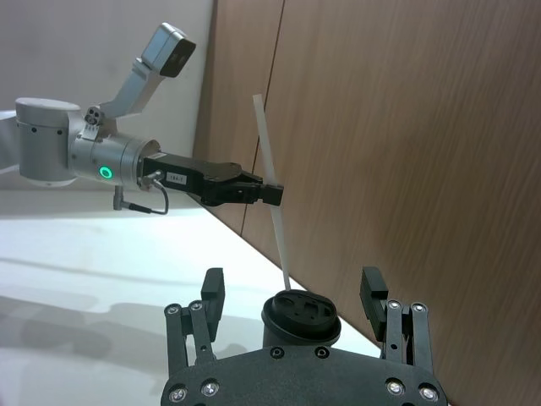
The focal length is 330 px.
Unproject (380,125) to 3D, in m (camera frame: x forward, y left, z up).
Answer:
(0.500, -0.164, 0.118)

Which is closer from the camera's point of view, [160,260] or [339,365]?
[339,365]

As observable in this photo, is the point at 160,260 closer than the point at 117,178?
No

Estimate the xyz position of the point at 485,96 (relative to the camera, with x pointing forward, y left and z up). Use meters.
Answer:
(0.384, -0.249, 0.126)

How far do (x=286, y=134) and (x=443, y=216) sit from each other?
359 millimetres

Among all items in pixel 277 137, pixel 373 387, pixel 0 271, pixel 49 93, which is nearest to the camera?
pixel 373 387

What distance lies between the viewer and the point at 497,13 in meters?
0.374

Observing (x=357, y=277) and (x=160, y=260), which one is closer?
(x=357, y=277)

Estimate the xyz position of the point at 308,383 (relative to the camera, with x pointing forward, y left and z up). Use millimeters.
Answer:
(104, -11, -57)

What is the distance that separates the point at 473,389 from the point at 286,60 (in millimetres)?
628

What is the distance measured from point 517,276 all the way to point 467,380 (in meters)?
0.147

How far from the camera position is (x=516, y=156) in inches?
14.15

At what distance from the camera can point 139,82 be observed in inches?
12.43

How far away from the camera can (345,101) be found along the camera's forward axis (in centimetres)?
55.7

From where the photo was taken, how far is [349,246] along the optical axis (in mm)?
553

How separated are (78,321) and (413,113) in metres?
0.543

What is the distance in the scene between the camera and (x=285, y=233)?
69.0 cm

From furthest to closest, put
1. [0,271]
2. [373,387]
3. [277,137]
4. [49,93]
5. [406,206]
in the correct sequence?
[49,93] → [277,137] → [0,271] → [406,206] → [373,387]

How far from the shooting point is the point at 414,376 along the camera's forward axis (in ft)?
0.344

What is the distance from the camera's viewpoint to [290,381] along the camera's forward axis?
0.104 metres

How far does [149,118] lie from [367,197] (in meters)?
0.717

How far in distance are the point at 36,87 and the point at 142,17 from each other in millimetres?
317

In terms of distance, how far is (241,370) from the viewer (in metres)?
0.106
